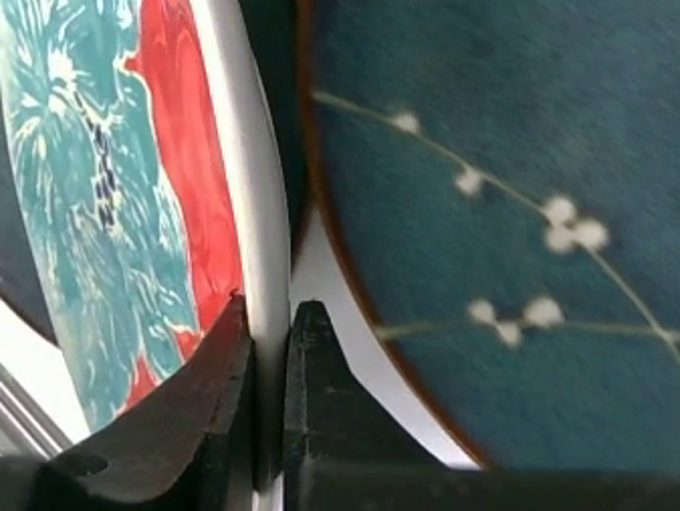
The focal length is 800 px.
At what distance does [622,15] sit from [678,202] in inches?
1.57

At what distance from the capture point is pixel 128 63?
0.683 feet

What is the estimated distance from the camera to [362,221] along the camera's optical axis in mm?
189

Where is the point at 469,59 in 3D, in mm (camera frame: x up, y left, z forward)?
(43, -28, 171)

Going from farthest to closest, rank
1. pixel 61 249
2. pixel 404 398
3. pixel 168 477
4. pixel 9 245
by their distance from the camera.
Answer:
pixel 9 245, pixel 61 249, pixel 404 398, pixel 168 477

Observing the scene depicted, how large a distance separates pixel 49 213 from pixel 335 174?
14.4 cm

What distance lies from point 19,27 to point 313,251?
127mm

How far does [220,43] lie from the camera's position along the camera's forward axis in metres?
0.121

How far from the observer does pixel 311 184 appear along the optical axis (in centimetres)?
20.5

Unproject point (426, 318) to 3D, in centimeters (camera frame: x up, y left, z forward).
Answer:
(-1.5, -2.1, 19.2)

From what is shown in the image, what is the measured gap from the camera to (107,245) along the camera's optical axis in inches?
10.06

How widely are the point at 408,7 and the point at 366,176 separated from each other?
0.040m

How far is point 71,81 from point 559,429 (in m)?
0.175

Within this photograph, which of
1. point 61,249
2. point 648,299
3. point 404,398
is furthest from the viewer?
point 61,249

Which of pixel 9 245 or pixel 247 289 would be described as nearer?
pixel 247 289

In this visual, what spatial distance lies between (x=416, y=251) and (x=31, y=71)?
0.155m

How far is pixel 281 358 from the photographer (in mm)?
116

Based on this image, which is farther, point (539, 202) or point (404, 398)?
point (404, 398)

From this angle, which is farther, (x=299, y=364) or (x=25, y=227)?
(x=25, y=227)

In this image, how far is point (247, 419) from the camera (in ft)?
0.328

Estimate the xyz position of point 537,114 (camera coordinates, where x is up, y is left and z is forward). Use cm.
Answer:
(3.1, -4.2, 17.1)

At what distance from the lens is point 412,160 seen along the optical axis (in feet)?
0.601

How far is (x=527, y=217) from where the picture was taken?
18.0cm
